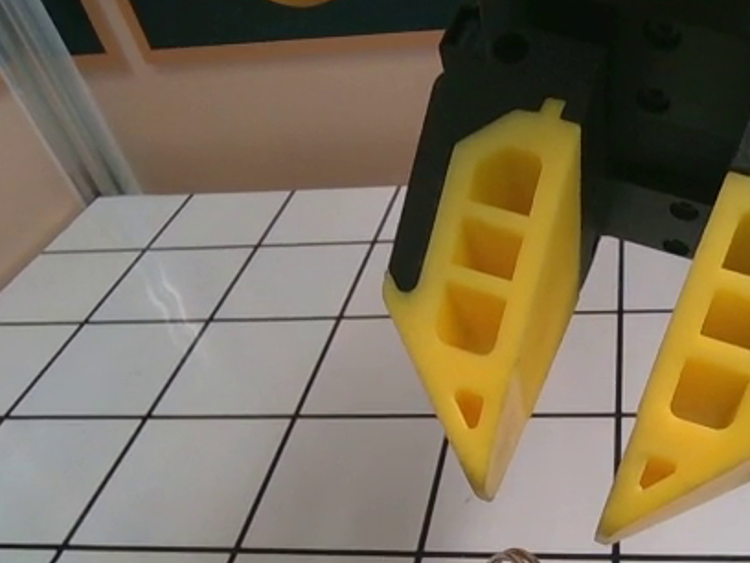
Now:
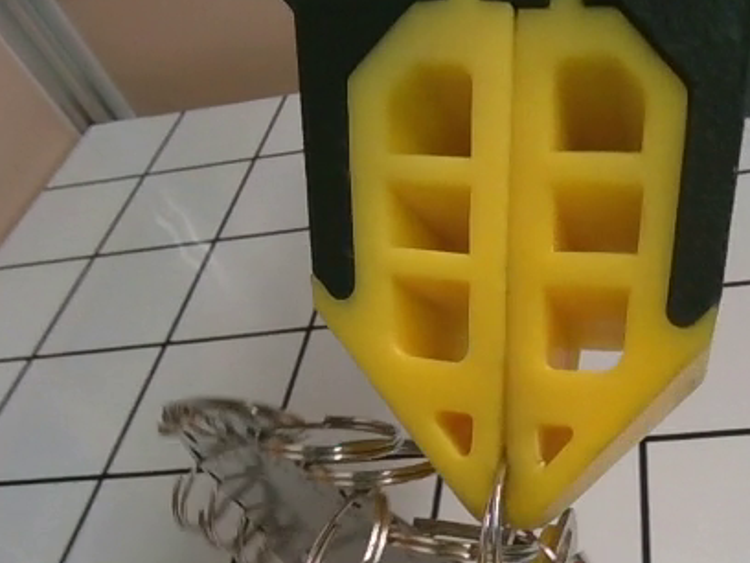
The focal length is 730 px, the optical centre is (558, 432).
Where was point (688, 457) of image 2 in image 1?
out of view
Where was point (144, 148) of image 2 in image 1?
[148, 223]
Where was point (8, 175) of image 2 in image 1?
[6, 235]
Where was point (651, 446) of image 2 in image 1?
out of view
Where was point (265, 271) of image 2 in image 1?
[256, 356]
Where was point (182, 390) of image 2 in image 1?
[158, 466]
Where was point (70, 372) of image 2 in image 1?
[43, 436]
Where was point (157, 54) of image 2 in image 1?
[173, 139]
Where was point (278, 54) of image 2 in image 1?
[290, 152]
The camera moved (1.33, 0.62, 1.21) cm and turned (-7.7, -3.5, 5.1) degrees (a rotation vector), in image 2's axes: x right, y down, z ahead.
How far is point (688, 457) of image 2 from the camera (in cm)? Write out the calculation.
Same point in image 1: out of view, so can't triangulate
Estimated depth ≈ 34.2 cm
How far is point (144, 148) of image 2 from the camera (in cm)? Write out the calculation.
Same point in image 1: (148, 223)
Lens distortion: small
Corrected for the turn = (148, 223) rotated by (7.7, 3.5, -5.1) degrees = (167, 158)
Disparity in x = 167 - 144 = 23 px
Pixels from centre = 167 - 558 = -391 px
Depth = (focal length · move right - pixels from centre · move ahead) / disparity = (730 · 1.33 - (-391) · 1.21) / 23 = (970.9 - (-473.11)) / 23 = 1444.01 / 23 = 62.8 cm
